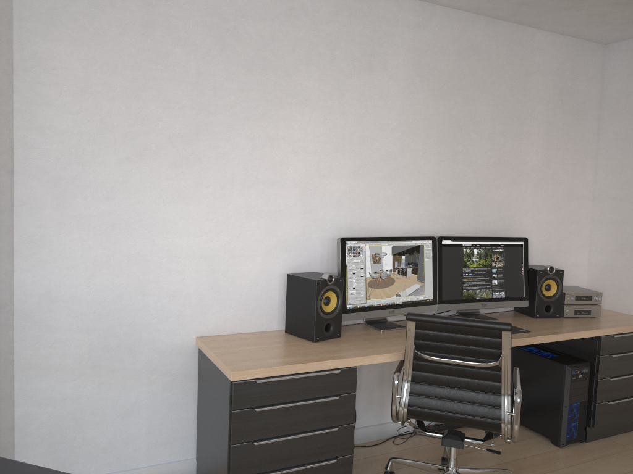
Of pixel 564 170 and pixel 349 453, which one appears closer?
pixel 349 453

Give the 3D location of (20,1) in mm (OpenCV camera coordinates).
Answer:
(-1282, -1020, 2370)

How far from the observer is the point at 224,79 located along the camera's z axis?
280 centimetres

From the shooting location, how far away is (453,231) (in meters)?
3.56

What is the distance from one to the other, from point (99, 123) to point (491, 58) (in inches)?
97.1

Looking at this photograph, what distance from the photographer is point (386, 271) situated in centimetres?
317

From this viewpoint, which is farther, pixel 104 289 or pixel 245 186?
pixel 245 186

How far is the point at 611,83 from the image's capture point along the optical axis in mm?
4018

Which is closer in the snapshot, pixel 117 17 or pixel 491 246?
pixel 117 17

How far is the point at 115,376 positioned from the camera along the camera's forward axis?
2687mm

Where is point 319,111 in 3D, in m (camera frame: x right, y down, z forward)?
(0.02, -0.70, 3.06)

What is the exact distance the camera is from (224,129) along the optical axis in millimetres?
2823

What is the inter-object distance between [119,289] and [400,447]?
6.27 ft

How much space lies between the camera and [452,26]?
11.2ft

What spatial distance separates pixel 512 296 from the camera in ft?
11.8

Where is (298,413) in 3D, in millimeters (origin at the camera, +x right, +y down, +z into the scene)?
(-83, 803, 2485)

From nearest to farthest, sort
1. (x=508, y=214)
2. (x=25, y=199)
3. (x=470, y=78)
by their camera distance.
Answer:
(x=25, y=199) → (x=470, y=78) → (x=508, y=214)

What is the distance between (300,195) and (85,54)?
49.7 inches

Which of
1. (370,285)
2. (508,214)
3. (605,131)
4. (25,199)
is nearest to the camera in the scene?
(25,199)

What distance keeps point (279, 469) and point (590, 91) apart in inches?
135

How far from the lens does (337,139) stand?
123 inches

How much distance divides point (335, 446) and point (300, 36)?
2119 millimetres

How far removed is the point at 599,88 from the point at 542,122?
0.64 m
